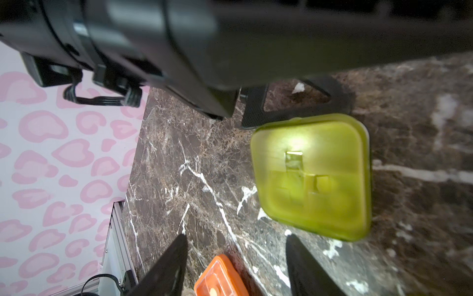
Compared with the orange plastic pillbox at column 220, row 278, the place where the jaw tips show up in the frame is higher.
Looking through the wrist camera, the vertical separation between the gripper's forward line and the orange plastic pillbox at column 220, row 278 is 10.0 cm down.
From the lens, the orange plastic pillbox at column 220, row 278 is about 17.1 cm away.
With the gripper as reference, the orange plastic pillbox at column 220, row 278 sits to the left.
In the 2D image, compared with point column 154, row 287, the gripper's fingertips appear higher.
